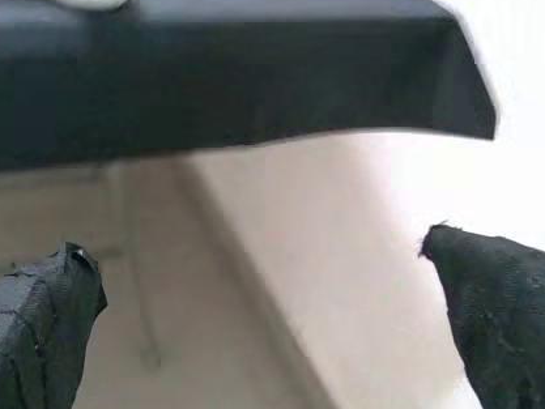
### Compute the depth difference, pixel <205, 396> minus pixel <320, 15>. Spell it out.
Forty-four centimetres.

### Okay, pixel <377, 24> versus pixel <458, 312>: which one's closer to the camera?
Pixel <458, 312>.

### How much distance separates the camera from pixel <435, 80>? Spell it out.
Fifty centimetres.

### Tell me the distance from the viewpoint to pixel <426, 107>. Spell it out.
Fifty-one centimetres.

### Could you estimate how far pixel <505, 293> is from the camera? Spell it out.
Eight centimetres.

